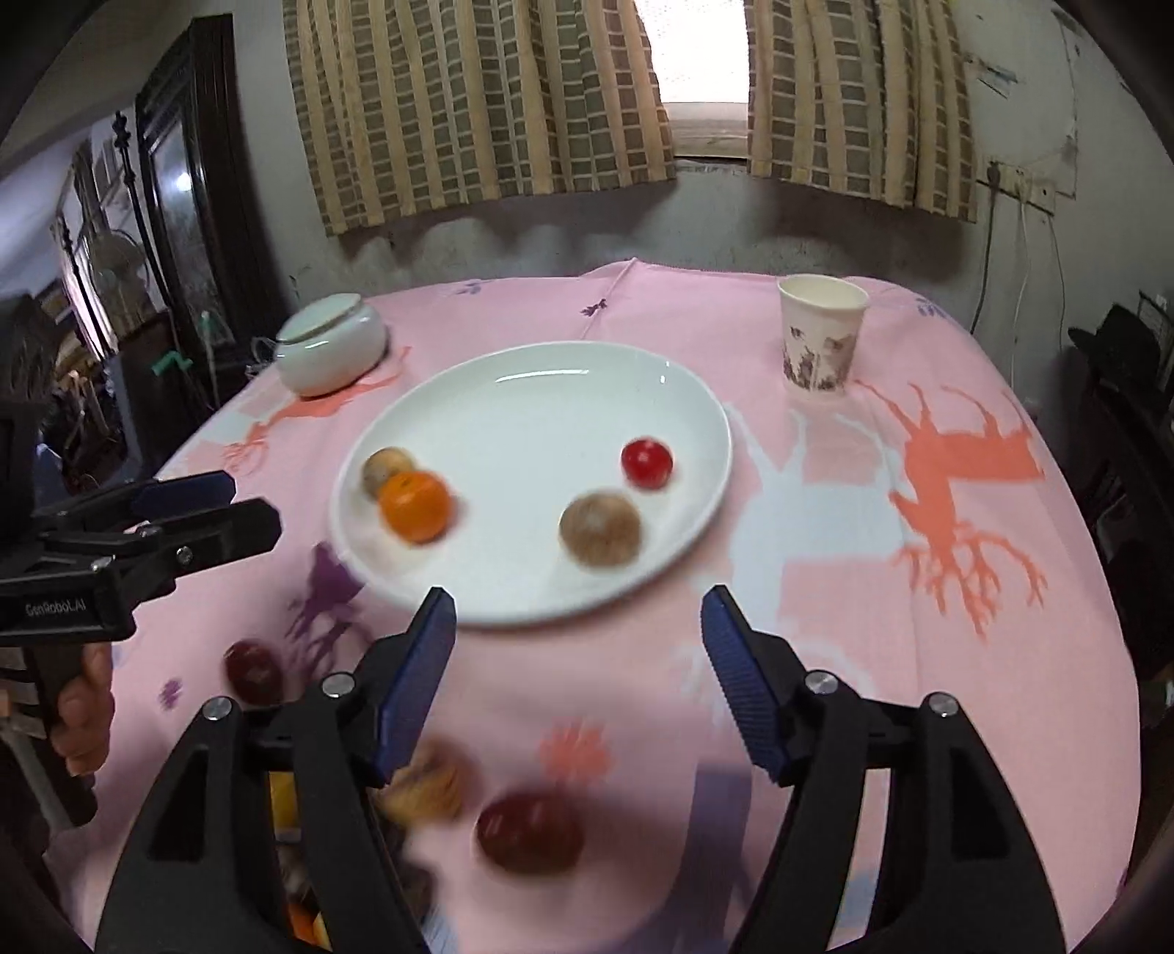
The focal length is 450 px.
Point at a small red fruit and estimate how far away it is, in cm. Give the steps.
Location: (646, 463)
Edges: (647, 437), (647, 490)
Apparent span = 490 - 437 = 53 px
Physical span ≈ 3.1 cm
Distance from the camera = focal length × physical span / apparent span = 450 × 3.1 / 53 = 26.3 cm
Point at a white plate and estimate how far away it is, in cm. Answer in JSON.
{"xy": [529, 397], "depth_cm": 35.3}
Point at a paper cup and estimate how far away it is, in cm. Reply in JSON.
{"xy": [820, 336], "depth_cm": 27.2}
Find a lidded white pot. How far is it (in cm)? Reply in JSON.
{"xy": [331, 353], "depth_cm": 41.3}
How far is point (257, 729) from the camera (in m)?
0.06
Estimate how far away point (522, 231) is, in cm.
94.2
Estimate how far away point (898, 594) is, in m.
0.18
